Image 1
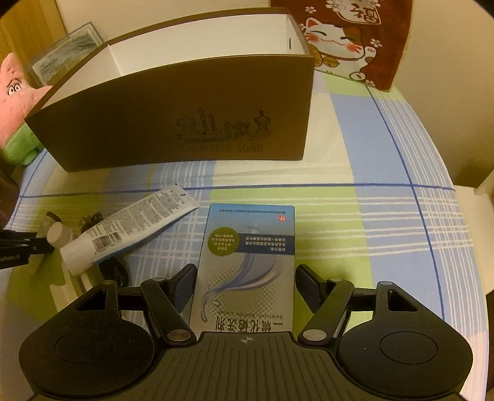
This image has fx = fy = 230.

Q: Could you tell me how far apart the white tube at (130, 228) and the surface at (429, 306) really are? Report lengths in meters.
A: 0.278 m
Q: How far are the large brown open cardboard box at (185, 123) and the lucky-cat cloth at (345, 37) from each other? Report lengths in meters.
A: 0.298 m
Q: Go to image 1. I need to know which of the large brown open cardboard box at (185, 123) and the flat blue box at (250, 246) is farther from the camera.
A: the large brown open cardboard box
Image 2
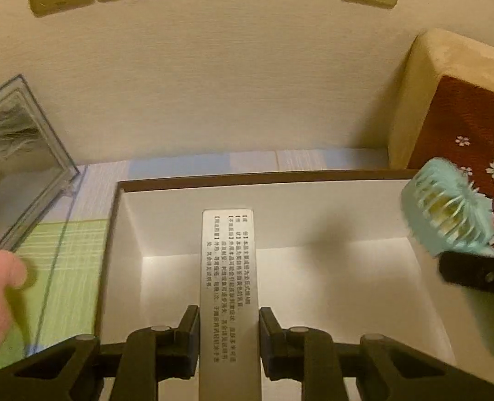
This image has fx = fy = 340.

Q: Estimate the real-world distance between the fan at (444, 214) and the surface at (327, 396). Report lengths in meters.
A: 0.139 m
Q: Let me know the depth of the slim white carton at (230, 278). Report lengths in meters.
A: 0.136 m
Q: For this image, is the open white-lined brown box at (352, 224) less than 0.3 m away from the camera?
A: no
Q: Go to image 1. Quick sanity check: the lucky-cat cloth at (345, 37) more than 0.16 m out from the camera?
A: yes
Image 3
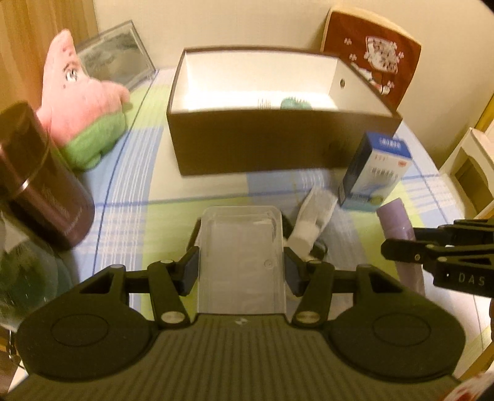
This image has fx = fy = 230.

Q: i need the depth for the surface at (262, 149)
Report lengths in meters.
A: 0.310 m
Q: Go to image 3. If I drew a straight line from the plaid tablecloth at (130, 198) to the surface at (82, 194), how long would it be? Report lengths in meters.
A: 0.076 m
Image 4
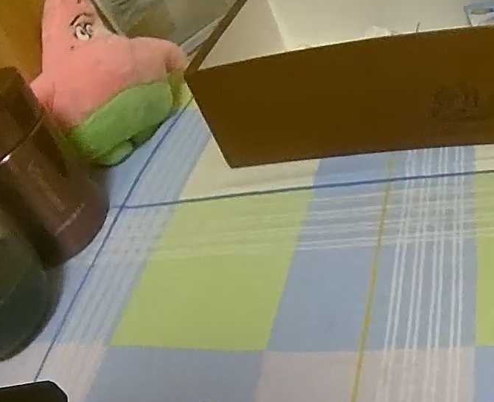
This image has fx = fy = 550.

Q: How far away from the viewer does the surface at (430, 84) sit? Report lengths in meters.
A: 0.434 m
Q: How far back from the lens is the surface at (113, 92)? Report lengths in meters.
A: 0.618 m
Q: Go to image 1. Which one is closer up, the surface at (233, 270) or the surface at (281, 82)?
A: the surface at (233, 270)
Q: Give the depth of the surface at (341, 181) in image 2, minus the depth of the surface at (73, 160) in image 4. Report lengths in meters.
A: -0.238 m
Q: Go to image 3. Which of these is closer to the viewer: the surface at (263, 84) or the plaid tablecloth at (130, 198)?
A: the plaid tablecloth at (130, 198)
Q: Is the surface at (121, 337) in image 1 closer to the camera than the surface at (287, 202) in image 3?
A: yes
